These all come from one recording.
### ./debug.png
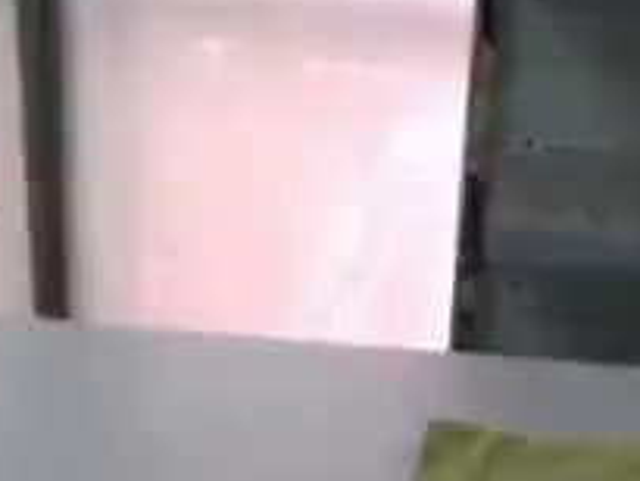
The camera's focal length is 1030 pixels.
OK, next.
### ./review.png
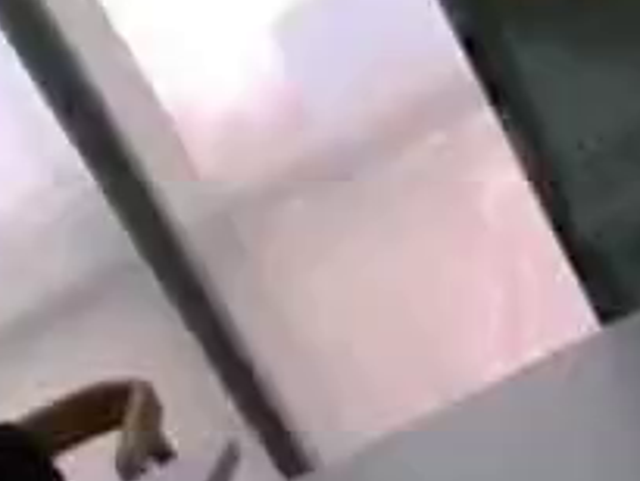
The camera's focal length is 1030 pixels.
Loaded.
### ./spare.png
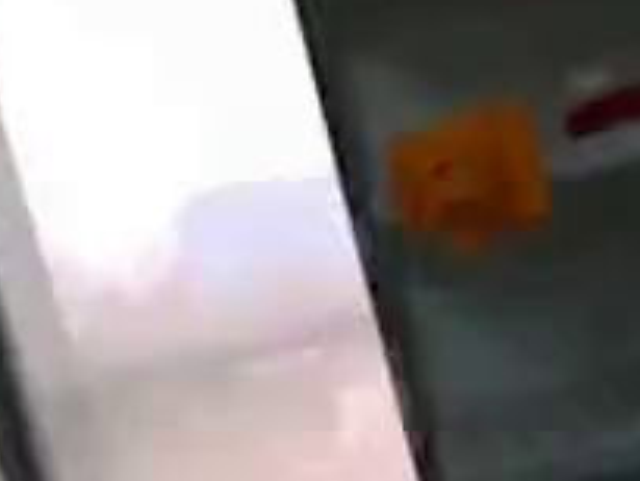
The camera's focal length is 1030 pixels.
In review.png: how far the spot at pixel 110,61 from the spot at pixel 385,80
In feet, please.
1.6 ft
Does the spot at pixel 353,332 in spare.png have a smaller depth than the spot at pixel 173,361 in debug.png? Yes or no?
no
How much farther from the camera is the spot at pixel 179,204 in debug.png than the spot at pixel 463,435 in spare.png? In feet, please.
1.0 ft
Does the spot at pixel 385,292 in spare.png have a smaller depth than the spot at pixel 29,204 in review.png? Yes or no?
yes
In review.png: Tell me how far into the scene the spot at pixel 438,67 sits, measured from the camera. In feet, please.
5.8 ft
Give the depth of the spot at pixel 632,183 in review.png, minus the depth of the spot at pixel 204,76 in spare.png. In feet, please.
-1.8 ft
